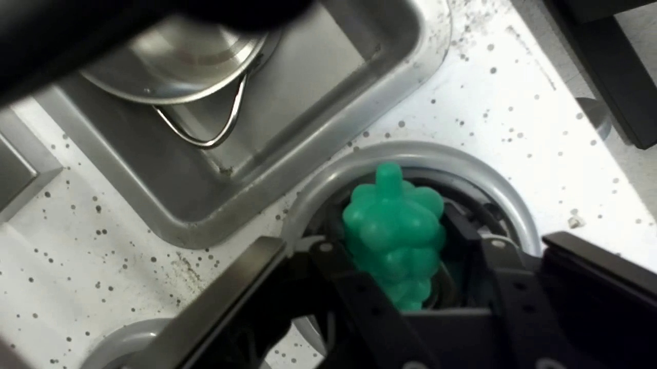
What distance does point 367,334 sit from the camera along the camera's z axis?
7.9 cm

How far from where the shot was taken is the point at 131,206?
20.3 centimetres

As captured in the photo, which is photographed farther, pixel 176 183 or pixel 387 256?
pixel 176 183

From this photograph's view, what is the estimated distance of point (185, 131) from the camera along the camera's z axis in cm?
21.3

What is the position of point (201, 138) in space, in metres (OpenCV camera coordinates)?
(-0.073, -0.027, 0.218)

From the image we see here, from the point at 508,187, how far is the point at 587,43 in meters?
0.644

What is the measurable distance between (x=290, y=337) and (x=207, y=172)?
105 millimetres

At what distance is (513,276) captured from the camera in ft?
0.333

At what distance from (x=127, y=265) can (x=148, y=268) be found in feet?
0.041

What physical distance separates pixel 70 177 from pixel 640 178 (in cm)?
89.9

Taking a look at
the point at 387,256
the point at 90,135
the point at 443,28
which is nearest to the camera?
the point at 387,256

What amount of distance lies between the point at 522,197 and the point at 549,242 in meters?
0.062

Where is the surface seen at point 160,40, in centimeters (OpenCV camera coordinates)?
(-9.1, -7.9, 20.6)

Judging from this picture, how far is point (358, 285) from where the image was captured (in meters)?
0.098

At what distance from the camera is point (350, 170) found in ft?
0.563

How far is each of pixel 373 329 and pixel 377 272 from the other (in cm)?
5.9

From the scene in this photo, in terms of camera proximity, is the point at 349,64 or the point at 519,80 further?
the point at 349,64

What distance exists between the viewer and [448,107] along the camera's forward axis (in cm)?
17.5

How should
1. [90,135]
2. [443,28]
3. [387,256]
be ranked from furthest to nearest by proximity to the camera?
[90,135] → [443,28] → [387,256]

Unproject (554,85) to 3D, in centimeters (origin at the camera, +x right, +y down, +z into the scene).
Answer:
(10.2, -4.5, 17.0)

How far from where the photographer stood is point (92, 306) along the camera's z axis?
0.221 meters

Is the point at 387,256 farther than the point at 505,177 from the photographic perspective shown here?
No

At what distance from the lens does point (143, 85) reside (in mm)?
201
